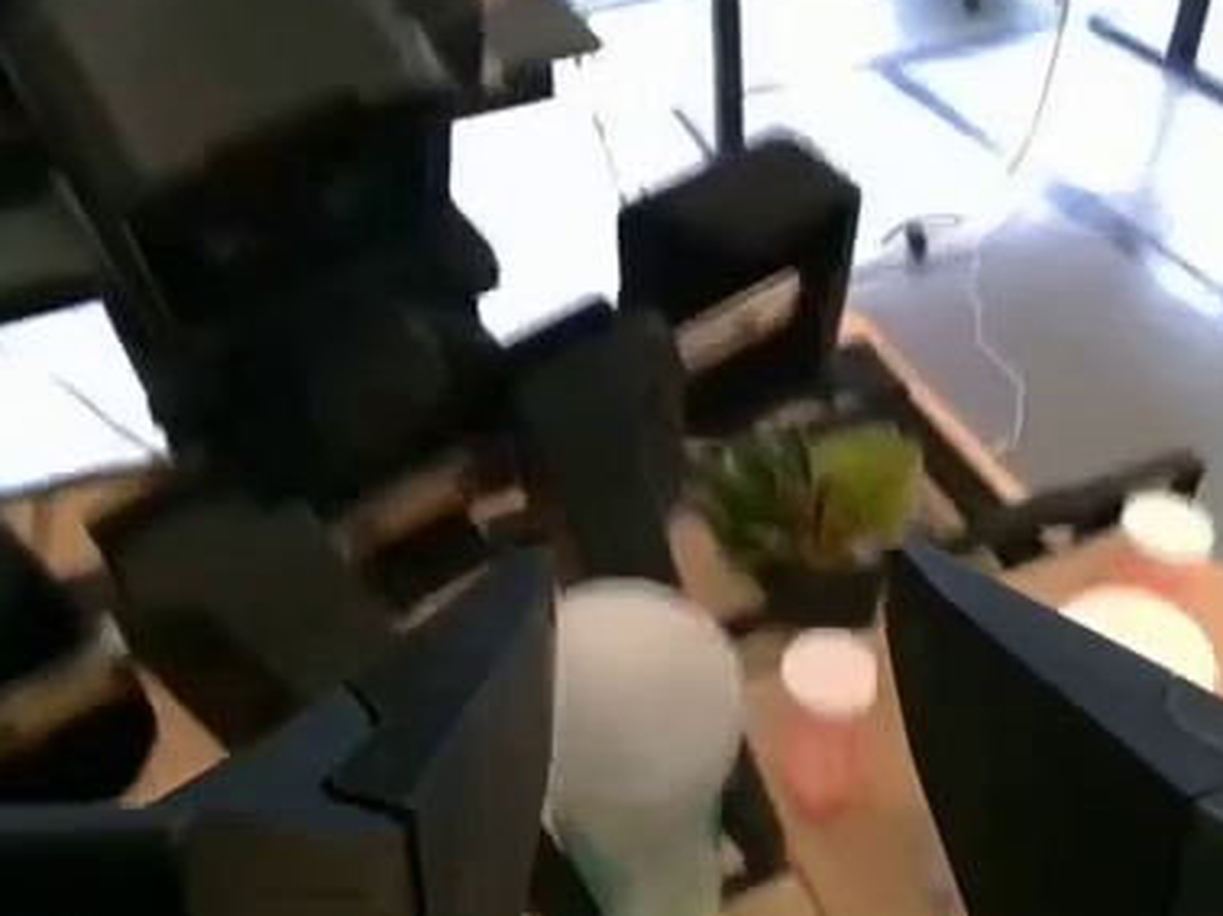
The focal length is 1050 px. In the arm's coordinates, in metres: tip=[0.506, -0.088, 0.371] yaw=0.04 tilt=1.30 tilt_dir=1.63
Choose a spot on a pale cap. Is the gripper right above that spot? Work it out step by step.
Pale cap: pixel (642, 684)
Going straight down, the gripper lands at: (742, 668)
Gap right in the picture: about -0.011 m
Gap up in the picture: about -0.003 m
Picture right, in the arm's axes = (cos(yaw), sin(yaw)) = (cos(0.04), sin(0.04)) = (0.999, 0.040)
Picture up, in the arm's axes = (-sin(yaw), cos(yaw)) = (-0.040, 0.999)
Move = gap right * picture right + gap up * picture up = -0.011 * (0.999, 0.040) + (-0.003) * (-0.040, 0.999) = (-0.011, -0.003) m
New position = tip + move = (0.506, -0.088) + (-0.011, -0.003) = (0.495, -0.091) m
Distance to move = sqrt((-0.011)^2 + (-0.003)^2) = 0.011 m
Lined up (within 0.02 m)? 0.011 < 0.02, so yes
